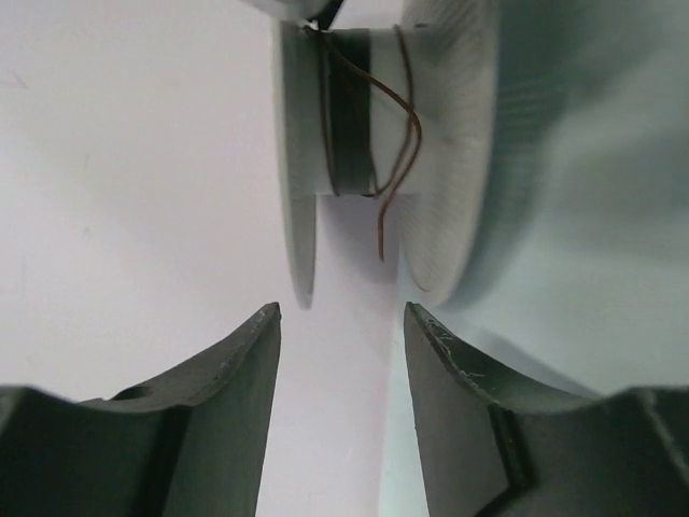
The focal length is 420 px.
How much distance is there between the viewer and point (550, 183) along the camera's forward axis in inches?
5.41

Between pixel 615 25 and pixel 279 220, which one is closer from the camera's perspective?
pixel 615 25

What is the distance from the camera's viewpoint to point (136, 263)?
30.6 cm

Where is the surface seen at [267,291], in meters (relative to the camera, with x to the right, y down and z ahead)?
(-0.060, 0.027, 0.320)

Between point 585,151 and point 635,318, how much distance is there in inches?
1.99

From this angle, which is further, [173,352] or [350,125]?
[173,352]

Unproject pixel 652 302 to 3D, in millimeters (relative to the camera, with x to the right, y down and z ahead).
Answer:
(72, 11, 97)

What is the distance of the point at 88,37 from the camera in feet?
0.960

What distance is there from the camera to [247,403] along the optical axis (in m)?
0.093

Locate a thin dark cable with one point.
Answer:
(413, 120)

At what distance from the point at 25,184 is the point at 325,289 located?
22.3 cm

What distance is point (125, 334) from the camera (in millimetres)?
307

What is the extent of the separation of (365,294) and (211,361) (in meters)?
0.243

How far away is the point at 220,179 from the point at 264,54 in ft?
0.319

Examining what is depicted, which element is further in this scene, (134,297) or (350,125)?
(134,297)

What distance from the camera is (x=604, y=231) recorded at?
113 mm

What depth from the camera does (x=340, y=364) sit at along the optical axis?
1.088 feet

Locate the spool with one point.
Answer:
[441, 162]

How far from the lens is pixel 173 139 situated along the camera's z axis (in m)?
0.304
